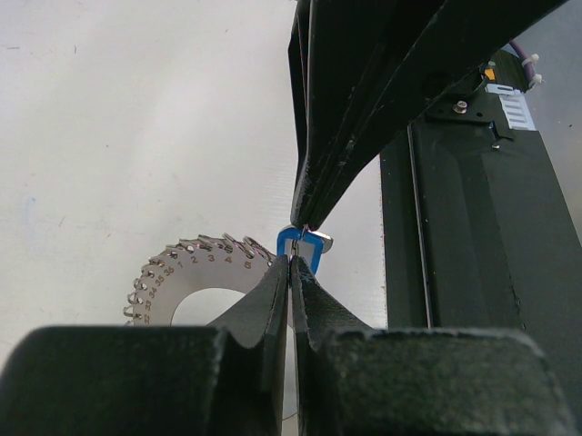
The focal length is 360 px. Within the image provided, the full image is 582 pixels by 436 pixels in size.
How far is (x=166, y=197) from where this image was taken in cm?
30.6

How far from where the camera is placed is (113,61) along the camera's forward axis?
0.395 m

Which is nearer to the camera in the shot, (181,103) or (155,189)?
(155,189)

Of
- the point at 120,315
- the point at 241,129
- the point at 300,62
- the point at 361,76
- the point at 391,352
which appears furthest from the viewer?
the point at 241,129

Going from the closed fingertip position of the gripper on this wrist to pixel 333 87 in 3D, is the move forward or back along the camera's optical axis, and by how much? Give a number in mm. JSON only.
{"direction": "back", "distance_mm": 49}

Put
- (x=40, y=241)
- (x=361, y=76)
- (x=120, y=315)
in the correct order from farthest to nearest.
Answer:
(x=40, y=241) > (x=120, y=315) > (x=361, y=76)

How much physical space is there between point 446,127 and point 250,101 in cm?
20.4

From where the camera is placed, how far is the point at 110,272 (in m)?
0.270

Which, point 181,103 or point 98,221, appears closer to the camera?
point 98,221

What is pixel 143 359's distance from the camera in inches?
1.27

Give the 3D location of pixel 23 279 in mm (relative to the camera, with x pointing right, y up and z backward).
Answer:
(-202, -42, -264)

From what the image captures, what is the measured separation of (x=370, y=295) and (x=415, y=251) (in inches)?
2.34

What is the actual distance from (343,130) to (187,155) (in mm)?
249

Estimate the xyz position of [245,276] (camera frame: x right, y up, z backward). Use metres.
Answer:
(-0.023, -0.025, -0.169)

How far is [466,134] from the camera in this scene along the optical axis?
0.358 metres

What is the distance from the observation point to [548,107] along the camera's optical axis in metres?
0.385

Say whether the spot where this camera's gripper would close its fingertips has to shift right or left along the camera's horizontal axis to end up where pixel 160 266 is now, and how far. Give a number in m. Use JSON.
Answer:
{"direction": "left", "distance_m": 0.066}

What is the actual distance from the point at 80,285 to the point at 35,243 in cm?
5.6

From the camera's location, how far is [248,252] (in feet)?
0.538

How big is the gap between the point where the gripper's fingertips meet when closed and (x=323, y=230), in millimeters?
150

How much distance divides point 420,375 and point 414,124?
0.369 m

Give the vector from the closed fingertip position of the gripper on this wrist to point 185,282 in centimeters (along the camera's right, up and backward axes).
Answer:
(-5.3, -1.3, -3.2)

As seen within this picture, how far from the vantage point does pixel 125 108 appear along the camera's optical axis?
358mm

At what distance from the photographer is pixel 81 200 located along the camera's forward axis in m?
0.301

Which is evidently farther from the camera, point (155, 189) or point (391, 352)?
point (155, 189)

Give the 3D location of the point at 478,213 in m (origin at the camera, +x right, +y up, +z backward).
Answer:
(0.163, 0.009, -0.311)

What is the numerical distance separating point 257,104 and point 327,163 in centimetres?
27.2
